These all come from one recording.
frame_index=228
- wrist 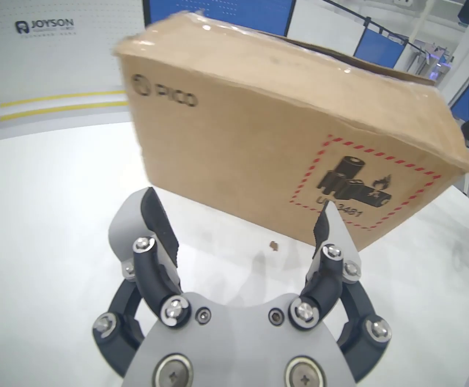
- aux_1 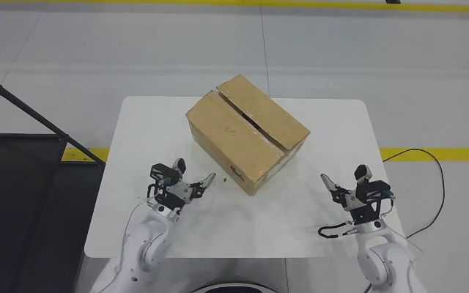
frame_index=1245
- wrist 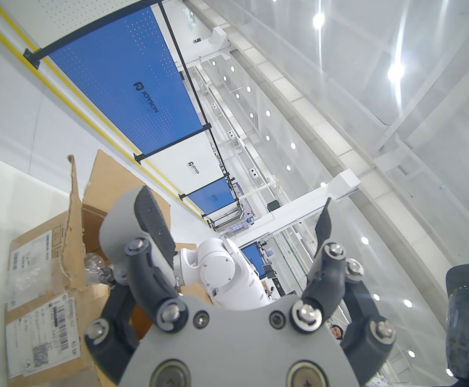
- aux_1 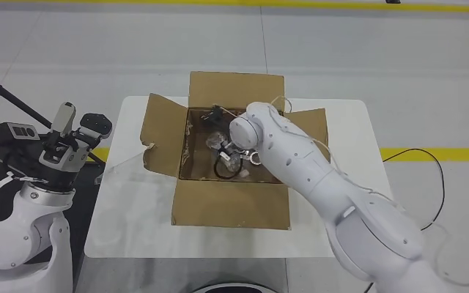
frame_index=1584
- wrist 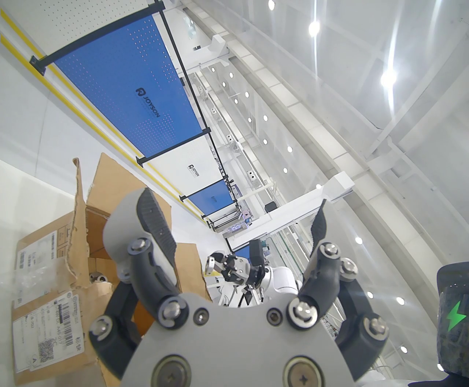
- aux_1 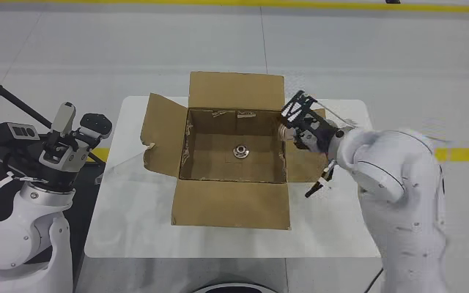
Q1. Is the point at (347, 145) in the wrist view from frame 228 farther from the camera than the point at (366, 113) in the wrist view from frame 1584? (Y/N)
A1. N.

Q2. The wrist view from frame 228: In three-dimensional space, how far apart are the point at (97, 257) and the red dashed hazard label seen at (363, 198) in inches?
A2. 10.8 inches.

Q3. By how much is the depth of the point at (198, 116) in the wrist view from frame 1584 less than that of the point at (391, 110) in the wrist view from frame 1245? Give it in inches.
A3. 43.0 inches.

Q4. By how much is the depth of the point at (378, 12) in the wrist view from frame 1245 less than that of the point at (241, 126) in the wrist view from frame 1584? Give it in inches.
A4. 201.0 inches.

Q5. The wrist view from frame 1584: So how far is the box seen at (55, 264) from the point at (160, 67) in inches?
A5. 81.8 inches.

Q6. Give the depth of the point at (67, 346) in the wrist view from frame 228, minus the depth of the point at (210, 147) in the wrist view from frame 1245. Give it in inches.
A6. -110.8 inches.

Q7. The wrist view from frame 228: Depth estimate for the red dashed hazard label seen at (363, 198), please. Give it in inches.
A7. 6.2 inches.

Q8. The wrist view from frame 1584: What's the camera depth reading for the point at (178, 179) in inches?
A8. 126.3 inches.

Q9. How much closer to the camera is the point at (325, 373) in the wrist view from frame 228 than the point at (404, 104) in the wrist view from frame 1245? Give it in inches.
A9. 128.9 inches.

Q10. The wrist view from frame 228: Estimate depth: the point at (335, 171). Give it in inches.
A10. 5.8 inches.

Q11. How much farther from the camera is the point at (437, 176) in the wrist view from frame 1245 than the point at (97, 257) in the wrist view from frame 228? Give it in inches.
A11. 126.3 inches.

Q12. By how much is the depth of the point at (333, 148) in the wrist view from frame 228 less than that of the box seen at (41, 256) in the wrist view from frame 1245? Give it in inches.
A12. 5.4 inches.

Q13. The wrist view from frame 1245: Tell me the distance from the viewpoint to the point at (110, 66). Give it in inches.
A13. 63.7 inches.

